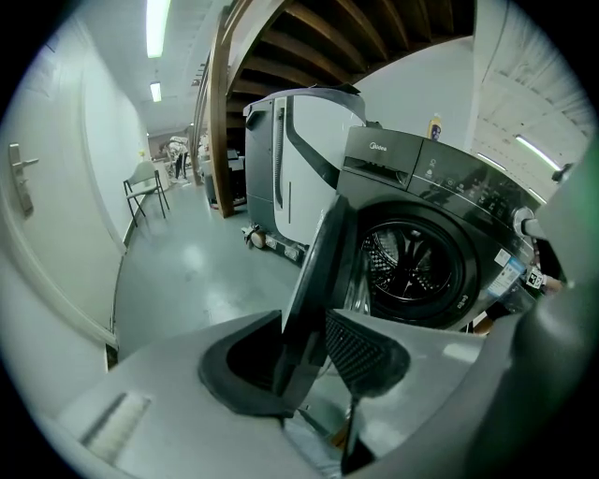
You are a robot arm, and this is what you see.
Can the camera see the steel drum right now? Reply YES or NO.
YES
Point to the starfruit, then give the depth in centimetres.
no starfruit in view
